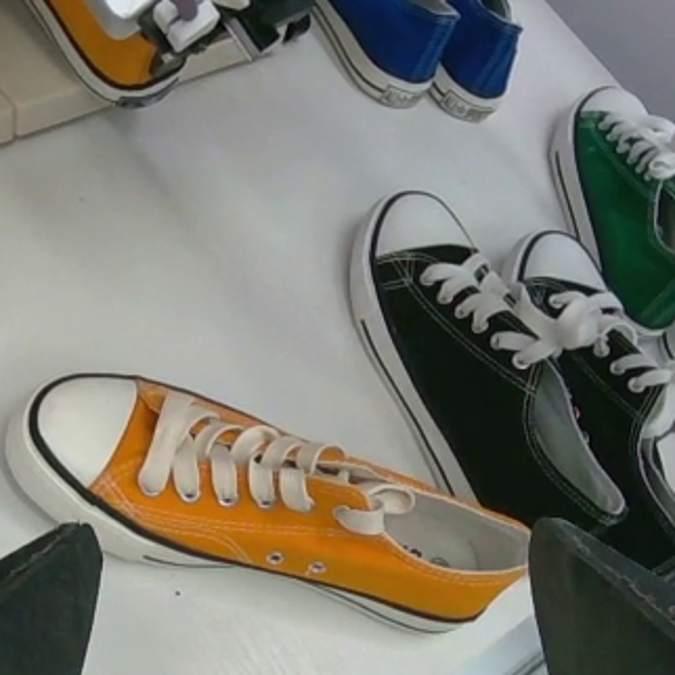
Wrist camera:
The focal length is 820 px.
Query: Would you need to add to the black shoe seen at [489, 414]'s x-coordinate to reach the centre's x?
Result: no
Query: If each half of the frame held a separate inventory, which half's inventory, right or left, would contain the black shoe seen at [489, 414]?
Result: right
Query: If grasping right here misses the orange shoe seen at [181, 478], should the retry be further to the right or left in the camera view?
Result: left
